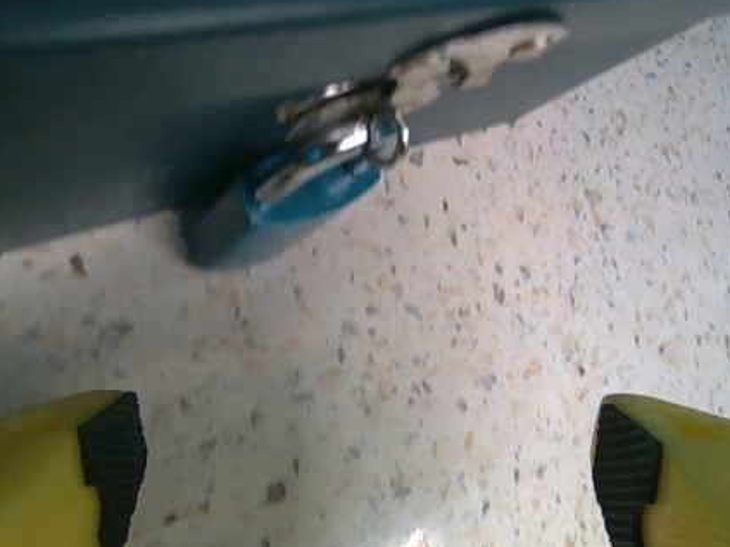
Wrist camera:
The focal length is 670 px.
**Question:** Would nudging the silver hasp at pixel [477, 50] leftward in the camera's view give it more room from the small bluish-grey padlock at pixel [289, 199]?
**Answer:** No

**Question:** If you removed whichever of the small bluish-grey padlock at pixel [289, 199] or the silver hasp at pixel [477, 50] is further left in the image, which would remain?
**Answer:** The silver hasp

**Question:** Where should a robot be, left or right of the Starry-Night box at pixel [145, 30], to pull it away from the side edge of the picture it's nearest?
**Answer:** Right

**Question:** To crop the small bluish-grey padlock at pixel [289, 199] out of the photo while keeping the silver hasp at pixel [477, 50], which edge should you trim from: bottom or top?
**Answer:** Bottom

